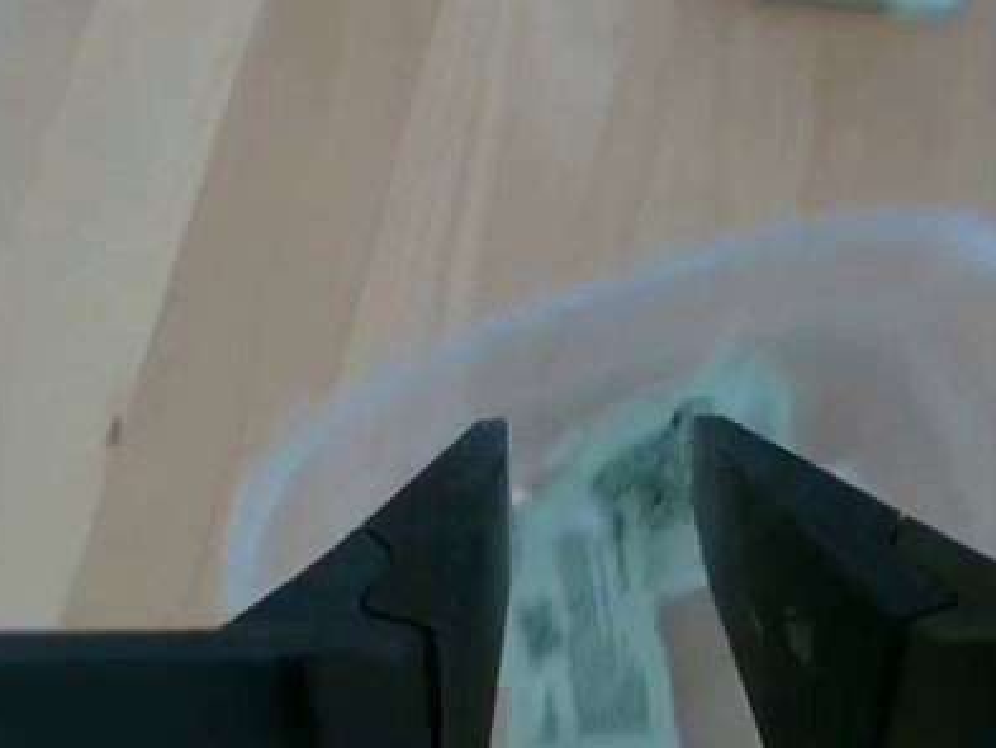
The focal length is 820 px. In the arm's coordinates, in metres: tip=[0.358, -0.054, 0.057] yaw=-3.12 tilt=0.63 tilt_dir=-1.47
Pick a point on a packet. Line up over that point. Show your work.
Packet: pixel (639, 500)
Going straight down, the gripper lands at: (587, 475)
Offset right in the picture ≈ 0.011 m
Offset up in the picture ≈ -0.005 m
Picture right, in the arm's axes = (cos(yaw), sin(yaw)) = (cos(-3.12), sin(-3.12)) = (-1.000, -0.022)
Picture up, in the arm's axes = (-sin(yaw), cos(yaw)) = (0.022, -1.000)
Move = offset right * picture right + offset up * picture up = 0.011 * (-1.000, -0.022) + (-0.005) * (0.022, -1.000) = (-0.011, 0.005) m
Goal = tip + move = (0.358, -0.054) + (-0.011, 0.005) = (0.347, -0.049) m
Distance to move = sqrt((-0.011)^2 + 0.005^2) = 0.012 m
Already lined up (within 0.02 m)? 0.012 < 0.02, so yes
